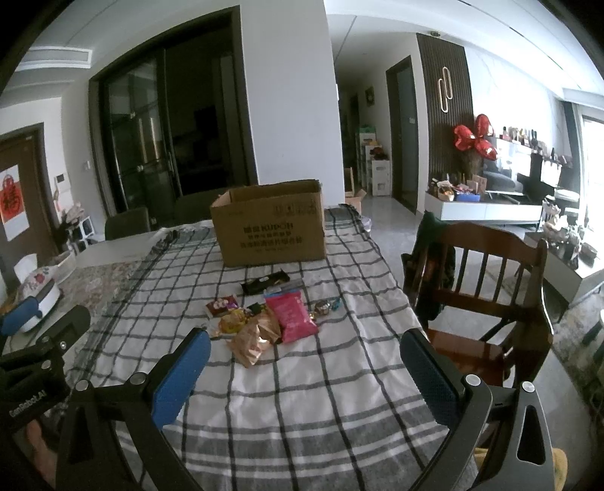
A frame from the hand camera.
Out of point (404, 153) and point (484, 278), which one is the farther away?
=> point (404, 153)
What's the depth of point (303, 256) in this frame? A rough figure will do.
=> 0.5 metres
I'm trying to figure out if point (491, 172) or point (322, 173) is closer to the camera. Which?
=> point (322, 173)
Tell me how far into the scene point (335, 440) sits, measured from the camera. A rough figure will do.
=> 0.2 metres
